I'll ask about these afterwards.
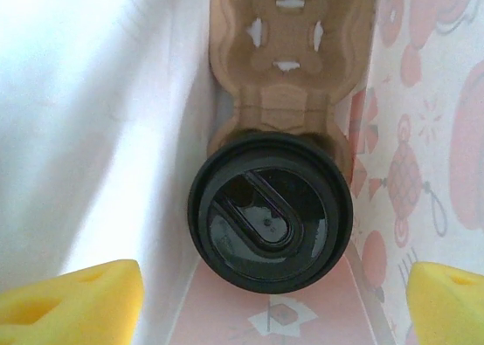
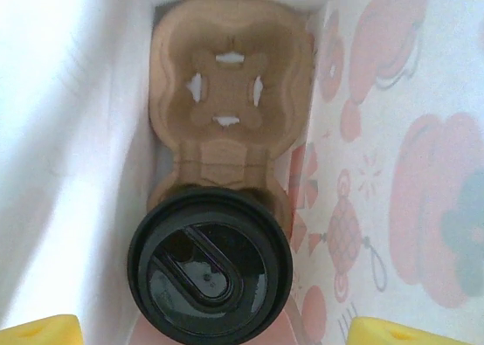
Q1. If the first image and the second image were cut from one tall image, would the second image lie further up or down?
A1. up

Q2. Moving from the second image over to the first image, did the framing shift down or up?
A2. down

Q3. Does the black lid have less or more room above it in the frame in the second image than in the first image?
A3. more

